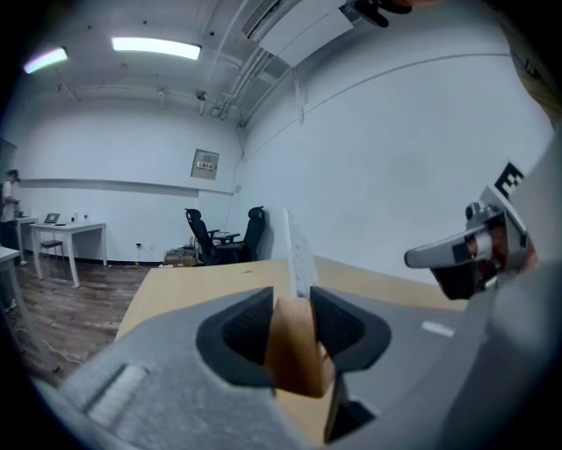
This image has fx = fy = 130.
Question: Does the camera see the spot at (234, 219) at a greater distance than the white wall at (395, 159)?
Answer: yes

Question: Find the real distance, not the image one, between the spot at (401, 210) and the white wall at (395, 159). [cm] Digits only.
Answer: 28.3

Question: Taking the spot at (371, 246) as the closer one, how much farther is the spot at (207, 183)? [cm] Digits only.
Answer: 144.2

